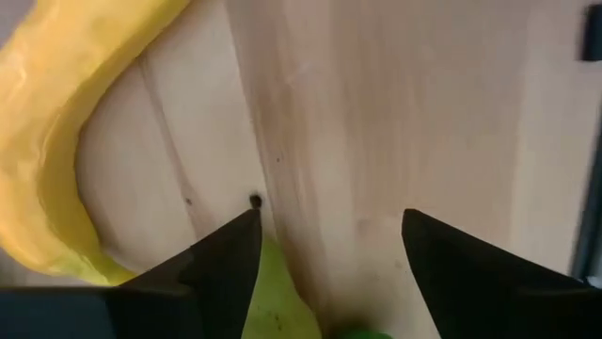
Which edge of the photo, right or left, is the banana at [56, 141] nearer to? left
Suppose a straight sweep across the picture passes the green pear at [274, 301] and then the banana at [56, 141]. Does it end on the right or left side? left
